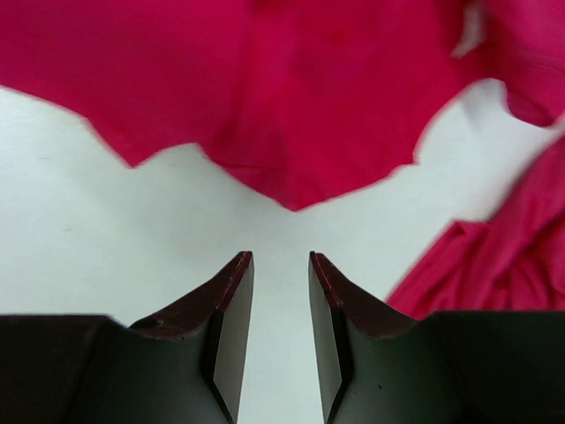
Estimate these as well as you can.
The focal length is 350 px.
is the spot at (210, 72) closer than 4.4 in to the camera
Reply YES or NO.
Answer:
NO.
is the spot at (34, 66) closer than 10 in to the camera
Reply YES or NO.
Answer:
YES.
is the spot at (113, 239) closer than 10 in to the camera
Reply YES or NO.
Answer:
YES.
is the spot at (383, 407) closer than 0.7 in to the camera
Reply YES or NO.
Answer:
NO.
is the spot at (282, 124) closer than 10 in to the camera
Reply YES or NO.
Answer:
YES.
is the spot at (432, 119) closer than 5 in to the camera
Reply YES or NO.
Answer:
NO.
